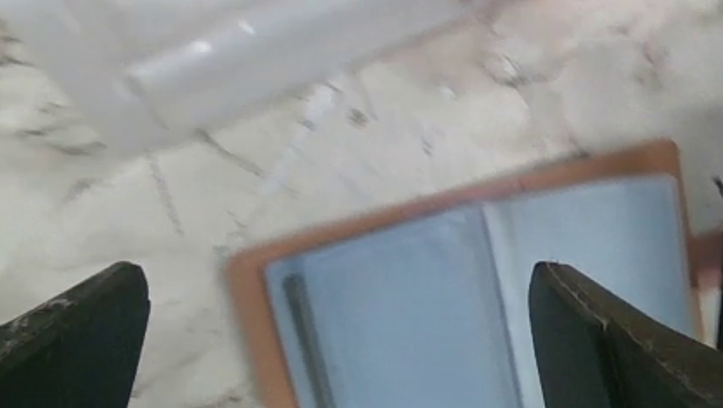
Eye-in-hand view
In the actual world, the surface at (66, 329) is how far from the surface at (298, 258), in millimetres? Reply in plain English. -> A straight line from the surface at (66, 329) to the surface at (298, 258) would be 131 mm long.
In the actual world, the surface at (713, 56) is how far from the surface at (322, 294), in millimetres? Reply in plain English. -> A straight line from the surface at (713, 56) to the surface at (322, 294) would be 160 mm long.
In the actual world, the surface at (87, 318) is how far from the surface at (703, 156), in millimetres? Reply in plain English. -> A straight line from the surface at (87, 318) to the surface at (703, 156) would be 226 mm long.
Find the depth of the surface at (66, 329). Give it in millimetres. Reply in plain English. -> The camera is separated from the surface at (66, 329) by 110 mm.
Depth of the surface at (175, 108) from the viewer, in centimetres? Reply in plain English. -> Seen from the camera, the surface at (175, 108) lies at a depth of 19.4 cm.
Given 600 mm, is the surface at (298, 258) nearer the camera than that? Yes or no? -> yes
